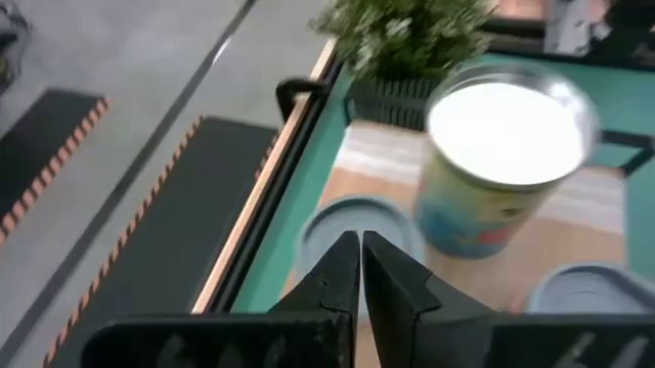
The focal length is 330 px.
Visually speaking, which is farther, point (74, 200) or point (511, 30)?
point (74, 200)

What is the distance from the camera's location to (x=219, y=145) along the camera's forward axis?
1.472 m

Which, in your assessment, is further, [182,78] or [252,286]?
[182,78]

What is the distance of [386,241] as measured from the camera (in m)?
0.096

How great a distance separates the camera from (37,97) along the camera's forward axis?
182.5cm

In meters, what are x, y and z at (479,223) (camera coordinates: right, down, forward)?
(0.073, 0.018, 0.163)

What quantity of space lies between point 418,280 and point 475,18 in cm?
30.1

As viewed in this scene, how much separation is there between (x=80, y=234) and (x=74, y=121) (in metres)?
0.678

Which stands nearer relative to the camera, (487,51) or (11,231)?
(487,51)

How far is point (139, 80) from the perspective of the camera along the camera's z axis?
1781mm

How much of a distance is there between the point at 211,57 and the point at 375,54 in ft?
5.727

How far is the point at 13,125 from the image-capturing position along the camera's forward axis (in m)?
1.729

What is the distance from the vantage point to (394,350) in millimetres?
70

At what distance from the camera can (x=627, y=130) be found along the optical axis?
0.397 m

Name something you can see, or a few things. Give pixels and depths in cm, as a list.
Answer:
- shelf cans (501, 165): 13.4 cm

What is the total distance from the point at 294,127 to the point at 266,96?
1224 millimetres

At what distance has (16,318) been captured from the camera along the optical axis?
1234 millimetres

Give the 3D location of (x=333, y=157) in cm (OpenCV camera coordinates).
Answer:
(0.4, -3.8, 43.0)
